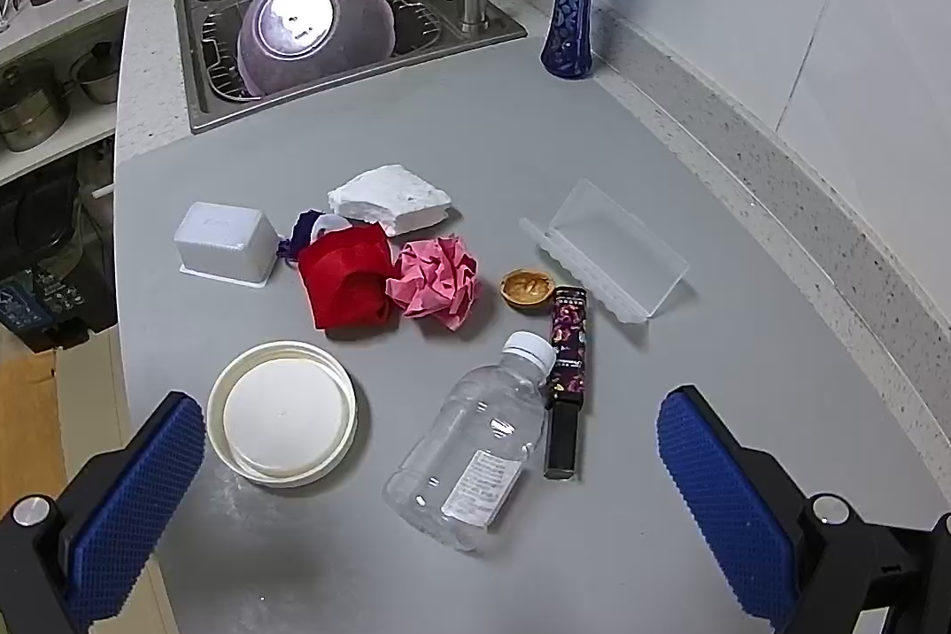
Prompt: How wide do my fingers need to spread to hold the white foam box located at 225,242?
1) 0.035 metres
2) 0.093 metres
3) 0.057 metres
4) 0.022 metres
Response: 3) 0.057 metres

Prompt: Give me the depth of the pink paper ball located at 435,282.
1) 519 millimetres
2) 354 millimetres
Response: 2) 354 millimetres

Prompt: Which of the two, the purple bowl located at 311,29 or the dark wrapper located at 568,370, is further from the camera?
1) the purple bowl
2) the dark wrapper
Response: 1) the purple bowl

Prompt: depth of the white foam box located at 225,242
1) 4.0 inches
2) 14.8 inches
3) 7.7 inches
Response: 2) 14.8 inches

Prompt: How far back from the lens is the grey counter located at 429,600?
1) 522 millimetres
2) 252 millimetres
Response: 2) 252 millimetres

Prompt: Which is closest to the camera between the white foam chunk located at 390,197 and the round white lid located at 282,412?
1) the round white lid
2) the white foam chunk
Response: 1) the round white lid

